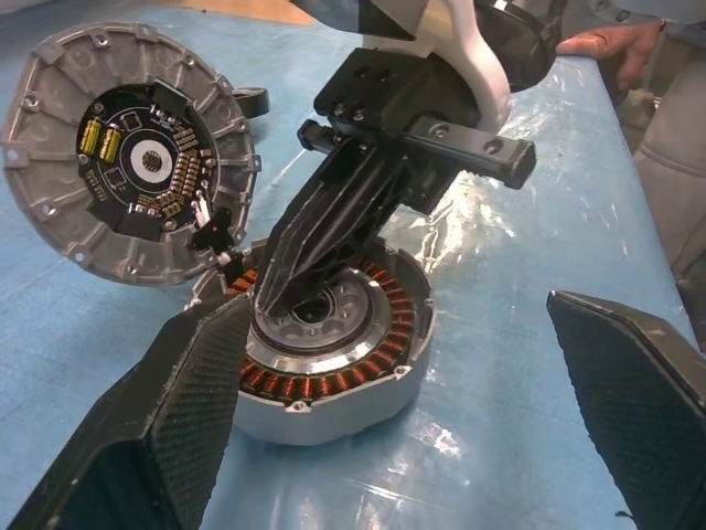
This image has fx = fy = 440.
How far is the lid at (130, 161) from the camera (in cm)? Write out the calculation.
Actual span ≈ 7.9 cm
Edge pixels: (91, 272), (173, 41)
Apparent span = sqrt((173 - 91)^2 + (272 - 41)^2) = 245 px
Depth = focal length * actual span / apparent span = 440 * 7.9 / 245 = 14.2 cm
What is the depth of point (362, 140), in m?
0.14
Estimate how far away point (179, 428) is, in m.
0.07
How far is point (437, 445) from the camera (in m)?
0.15
